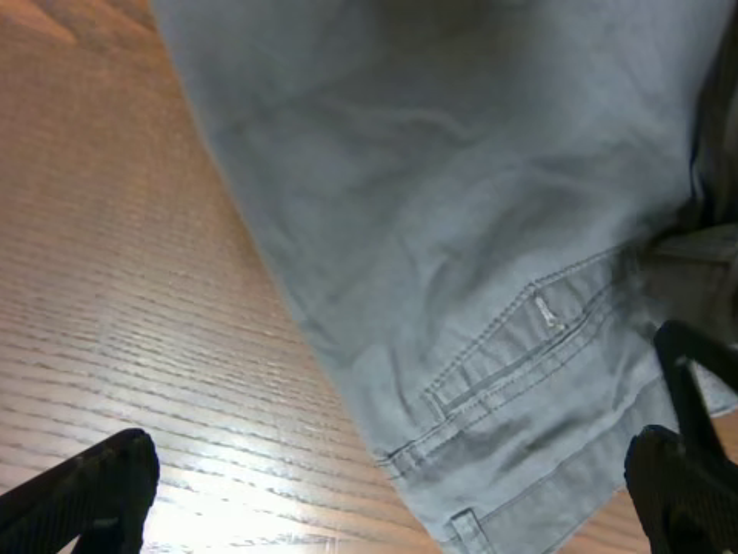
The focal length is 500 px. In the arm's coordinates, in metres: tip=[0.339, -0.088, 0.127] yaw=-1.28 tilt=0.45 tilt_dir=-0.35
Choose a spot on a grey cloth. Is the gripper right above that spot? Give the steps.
Grey cloth: at (449, 137)
Going straight down, the gripper lands at: (309, 323)
Offset right in the image ≈ 0.065 m
Offset up in the image ≈ 0.086 m
Image right, in the arm's axes = (cos(yaw), sin(yaw)) = (cos(-1.28), sin(-1.28)) = (0.287, -0.958)
Image up, in the arm's axes = (-sin(yaw), cos(yaw)) = (0.958, 0.287)
Move = offset right × image right + offset up × image up = 0.065 × (0.287, -0.958) + 0.086 × (0.958, 0.287) = (0.101, -0.038) m
Target = tip + move = (0.339, -0.088) + (0.101, -0.038) = (0.440, -0.126) m
Distance to move = √(0.101² + (-0.038)²) = 0.108 m
Lined up (within 0.02 m)? 0.108 ≥ 0.02, so no
